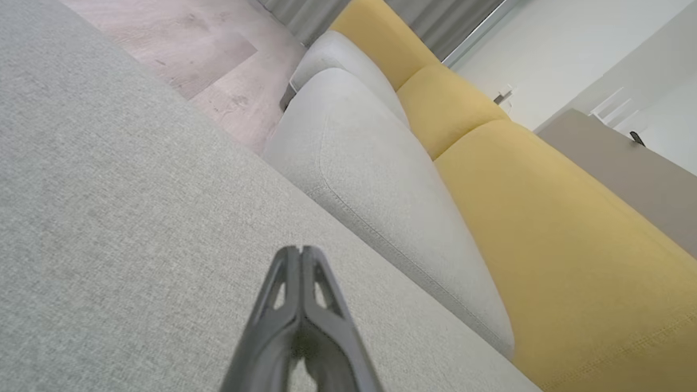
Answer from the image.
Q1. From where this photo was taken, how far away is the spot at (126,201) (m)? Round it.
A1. Maybe 0.2 meters.

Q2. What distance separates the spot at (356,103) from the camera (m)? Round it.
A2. Its depth is about 1.1 meters.

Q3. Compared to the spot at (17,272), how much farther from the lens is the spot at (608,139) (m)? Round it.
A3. Roughly 1.4 meters.

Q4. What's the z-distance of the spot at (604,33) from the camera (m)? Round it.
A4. Its depth is about 2.0 meters.

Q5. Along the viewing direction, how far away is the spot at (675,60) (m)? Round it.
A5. 1.8 meters, roughly.

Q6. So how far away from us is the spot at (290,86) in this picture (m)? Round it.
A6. 1.8 meters.

